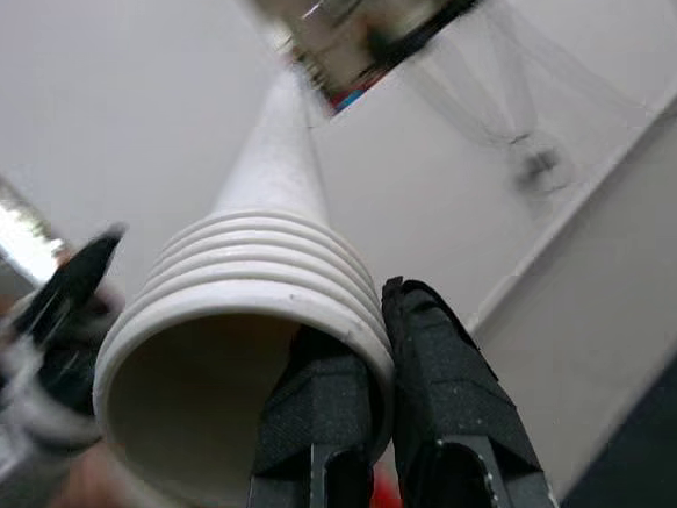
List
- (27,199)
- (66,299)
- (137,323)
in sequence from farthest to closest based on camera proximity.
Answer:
(27,199) → (66,299) → (137,323)

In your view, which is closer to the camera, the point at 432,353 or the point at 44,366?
the point at 432,353

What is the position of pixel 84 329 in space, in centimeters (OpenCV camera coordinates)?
(-16.4, 4.9, 29.7)

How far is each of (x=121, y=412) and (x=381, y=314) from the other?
4.7 centimetres

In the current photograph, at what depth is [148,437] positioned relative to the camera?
8.1cm

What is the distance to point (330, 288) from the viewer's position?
7.3cm

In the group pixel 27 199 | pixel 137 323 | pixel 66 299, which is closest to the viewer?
pixel 137 323

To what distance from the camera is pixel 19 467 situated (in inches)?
11.10

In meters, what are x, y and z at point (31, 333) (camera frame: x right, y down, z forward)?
(-0.173, 0.044, 0.258)

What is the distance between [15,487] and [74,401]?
0.07m

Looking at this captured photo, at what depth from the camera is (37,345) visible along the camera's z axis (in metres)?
0.27

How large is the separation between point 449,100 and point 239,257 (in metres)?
1.24

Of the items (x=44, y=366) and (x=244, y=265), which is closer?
(x=244, y=265)

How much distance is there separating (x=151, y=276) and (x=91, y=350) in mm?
254

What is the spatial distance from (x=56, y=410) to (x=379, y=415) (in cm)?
27.3

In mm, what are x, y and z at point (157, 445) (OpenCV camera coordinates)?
(-32, 34, 82)

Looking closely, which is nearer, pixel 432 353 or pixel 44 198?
pixel 432 353

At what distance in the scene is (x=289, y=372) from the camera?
0.07 m

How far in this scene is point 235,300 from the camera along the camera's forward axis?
0.212ft

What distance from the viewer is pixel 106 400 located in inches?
2.91

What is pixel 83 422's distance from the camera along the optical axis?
0.28 metres

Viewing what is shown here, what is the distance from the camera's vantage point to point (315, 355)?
6.7 centimetres

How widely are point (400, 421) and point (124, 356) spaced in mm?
43
